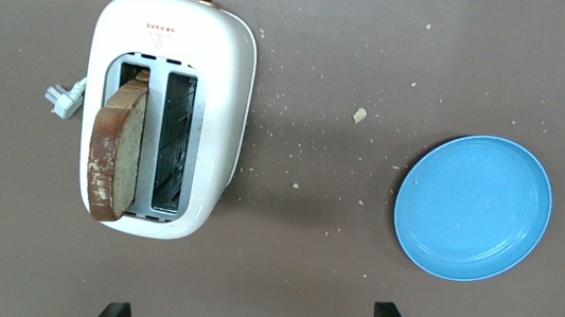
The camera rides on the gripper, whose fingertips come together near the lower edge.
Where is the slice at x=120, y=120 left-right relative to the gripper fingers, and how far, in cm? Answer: 10.8 cm to the left
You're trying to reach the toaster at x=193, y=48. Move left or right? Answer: left
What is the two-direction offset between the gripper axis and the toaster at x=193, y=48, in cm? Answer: 6.2 cm to the left and 13.6 cm up
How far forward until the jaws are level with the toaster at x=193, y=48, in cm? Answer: 18.9 cm
